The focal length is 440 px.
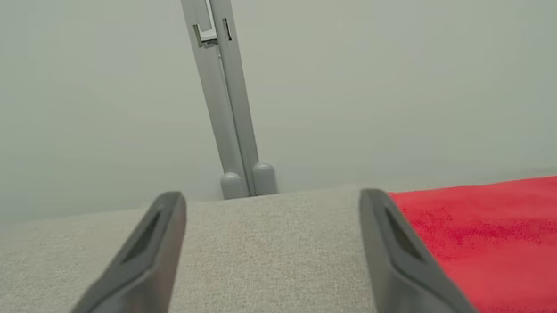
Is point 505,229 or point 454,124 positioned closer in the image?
point 505,229

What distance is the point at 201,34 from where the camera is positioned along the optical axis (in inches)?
26.45

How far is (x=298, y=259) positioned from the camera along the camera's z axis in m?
0.353

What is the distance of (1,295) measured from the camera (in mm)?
358

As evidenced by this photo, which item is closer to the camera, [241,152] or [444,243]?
[444,243]

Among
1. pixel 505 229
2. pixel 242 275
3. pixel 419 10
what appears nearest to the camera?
pixel 505 229

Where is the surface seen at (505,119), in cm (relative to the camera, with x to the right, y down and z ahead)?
(37.5, -6.1, 74.3)

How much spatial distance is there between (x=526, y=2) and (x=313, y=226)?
51.6 centimetres

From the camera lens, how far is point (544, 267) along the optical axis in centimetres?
24.1

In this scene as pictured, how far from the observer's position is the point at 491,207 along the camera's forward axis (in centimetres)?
28.5

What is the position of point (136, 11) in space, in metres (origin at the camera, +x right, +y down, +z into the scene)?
(-0.211, -0.218, 0.654)

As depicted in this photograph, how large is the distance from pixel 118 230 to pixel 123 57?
0.345 m

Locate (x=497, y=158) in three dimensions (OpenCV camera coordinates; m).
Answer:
(0.378, 0.004, 0.776)

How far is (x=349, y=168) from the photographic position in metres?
0.782

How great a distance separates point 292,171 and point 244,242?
1.329ft

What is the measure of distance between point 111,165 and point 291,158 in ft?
1.041

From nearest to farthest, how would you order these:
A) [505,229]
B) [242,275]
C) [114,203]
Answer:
1. [505,229]
2. [242,275]
3. [114,203]

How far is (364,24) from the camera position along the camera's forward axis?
674 millimetres

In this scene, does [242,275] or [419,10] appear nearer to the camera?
[242,275]

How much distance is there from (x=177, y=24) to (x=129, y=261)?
0.633 meters

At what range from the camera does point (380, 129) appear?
0.749m

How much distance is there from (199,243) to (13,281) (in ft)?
0.551

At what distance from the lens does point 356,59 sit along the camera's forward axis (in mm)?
697
